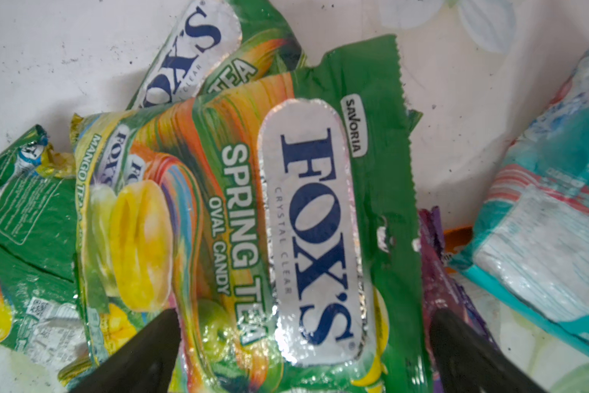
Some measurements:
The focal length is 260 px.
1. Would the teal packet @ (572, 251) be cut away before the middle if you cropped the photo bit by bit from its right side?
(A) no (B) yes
B
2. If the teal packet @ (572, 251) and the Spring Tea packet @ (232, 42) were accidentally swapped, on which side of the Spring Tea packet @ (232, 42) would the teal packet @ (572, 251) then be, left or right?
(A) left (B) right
A
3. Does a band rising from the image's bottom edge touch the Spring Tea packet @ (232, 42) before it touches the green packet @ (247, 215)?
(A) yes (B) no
B
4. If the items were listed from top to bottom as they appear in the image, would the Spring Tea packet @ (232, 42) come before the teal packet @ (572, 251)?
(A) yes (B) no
A
